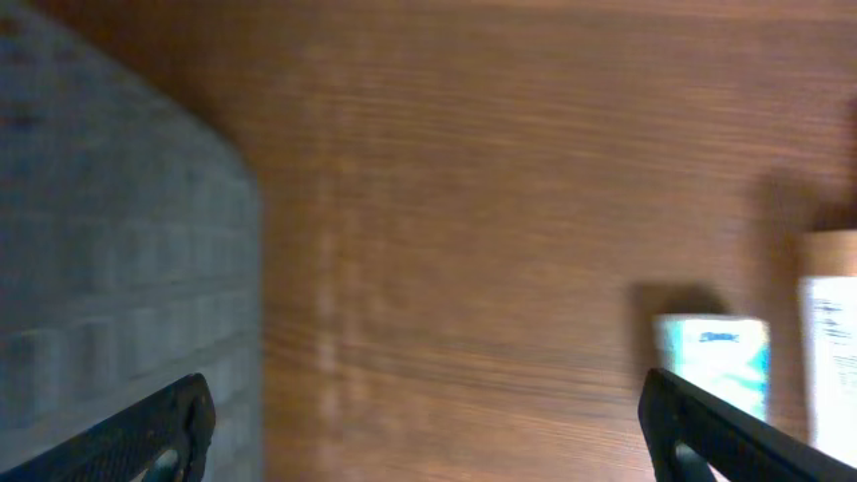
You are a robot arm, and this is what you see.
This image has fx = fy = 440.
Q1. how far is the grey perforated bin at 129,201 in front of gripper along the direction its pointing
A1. about 11.3cm

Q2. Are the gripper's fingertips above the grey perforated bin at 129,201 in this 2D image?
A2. no

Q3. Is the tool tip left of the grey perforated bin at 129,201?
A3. no

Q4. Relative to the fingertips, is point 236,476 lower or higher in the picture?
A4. lower

